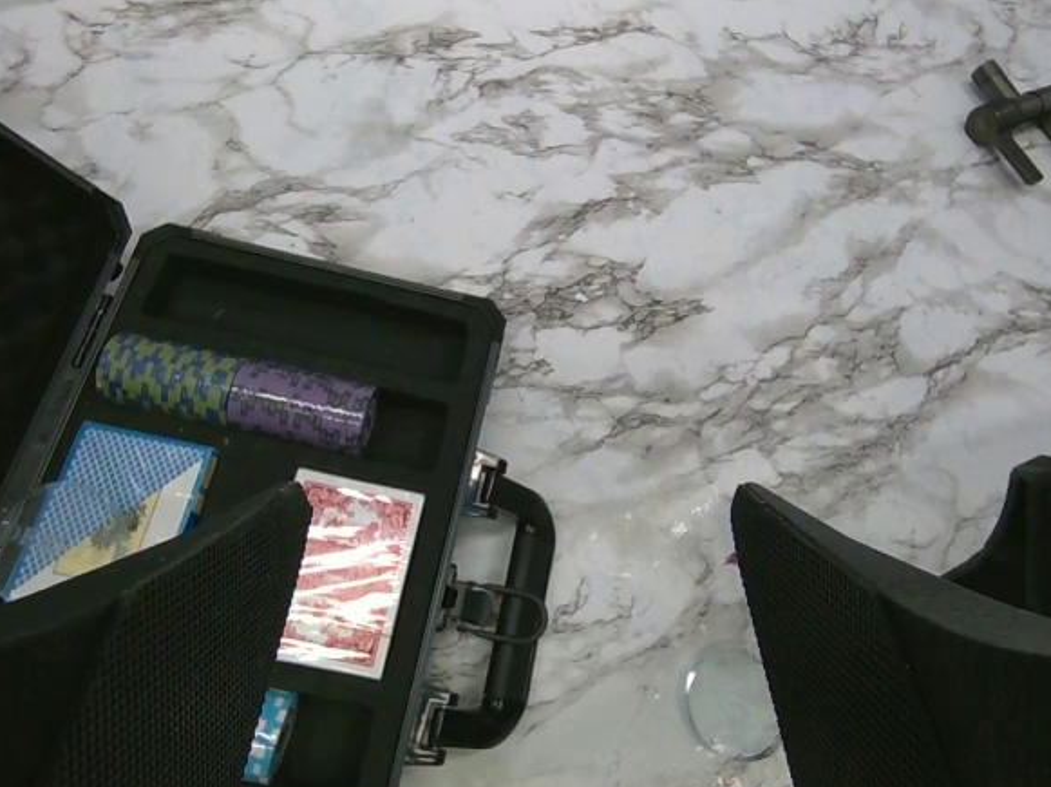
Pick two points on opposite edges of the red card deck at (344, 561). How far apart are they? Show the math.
Real size ≈ 8.9 cm
Opposite edges: (322, 667), (362, 482)
Apparent size = √((362 - 322)² + (667 - 482)²) = 189 px
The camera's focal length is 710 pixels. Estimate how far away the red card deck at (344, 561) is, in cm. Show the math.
Depth = focal length × real size / apparent size = 710 × 8.9 / 189 = 33.4 cm
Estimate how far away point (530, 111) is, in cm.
52.6
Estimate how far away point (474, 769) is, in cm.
37.7
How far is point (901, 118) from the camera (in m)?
0.581
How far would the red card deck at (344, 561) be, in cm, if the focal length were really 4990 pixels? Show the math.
Depth = focal length × real size / apparent size = 4990 × 8.9 / 189 = 235.0 cm
